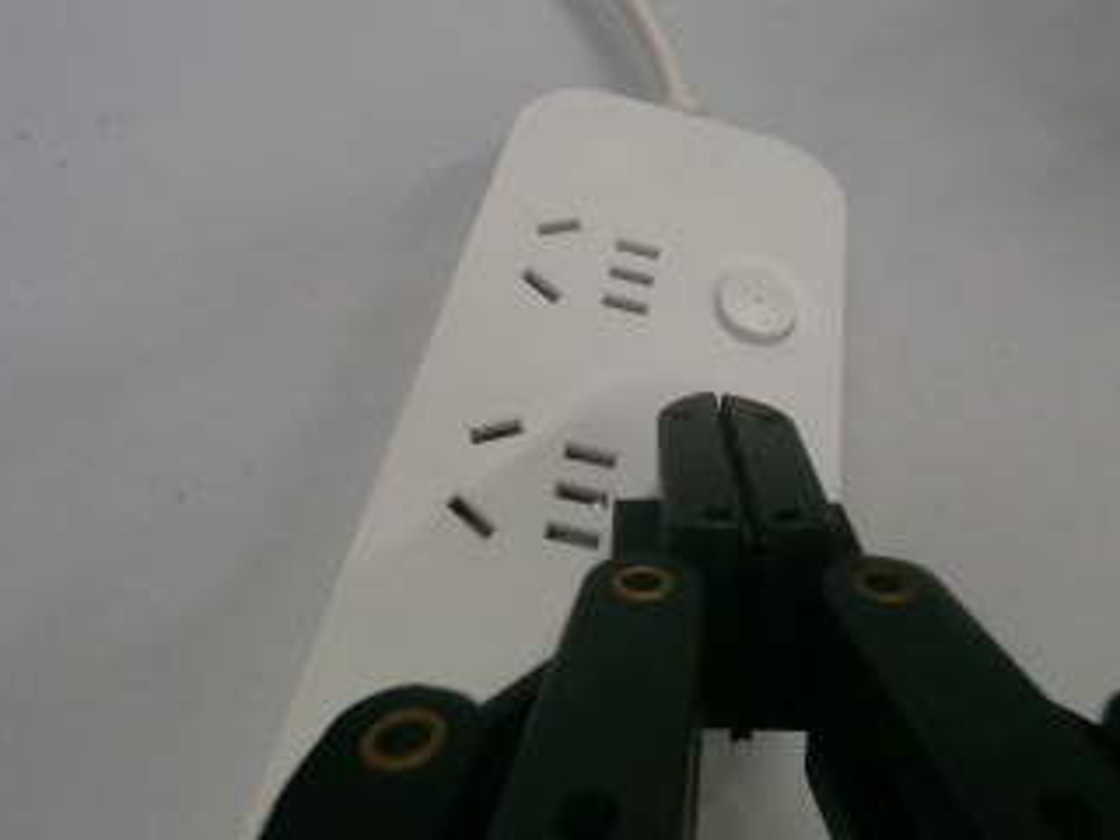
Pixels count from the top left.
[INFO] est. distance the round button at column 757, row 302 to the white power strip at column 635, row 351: 2.4 cm
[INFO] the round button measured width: 1.4 cm
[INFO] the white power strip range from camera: 12.3 cm
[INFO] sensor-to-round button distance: 13.0 cm
